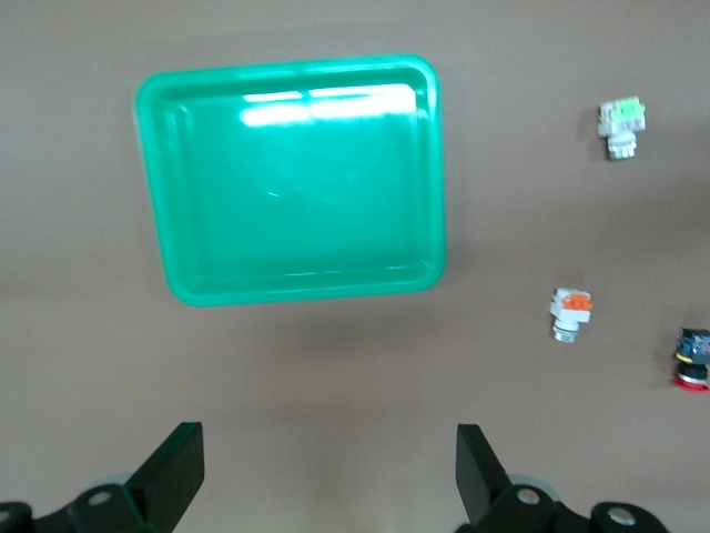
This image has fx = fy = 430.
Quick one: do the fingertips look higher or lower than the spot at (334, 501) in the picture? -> higher
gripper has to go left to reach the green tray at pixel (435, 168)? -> no
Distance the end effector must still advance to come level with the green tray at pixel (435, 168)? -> 0.334 m
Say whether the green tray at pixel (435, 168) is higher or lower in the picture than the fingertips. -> higher
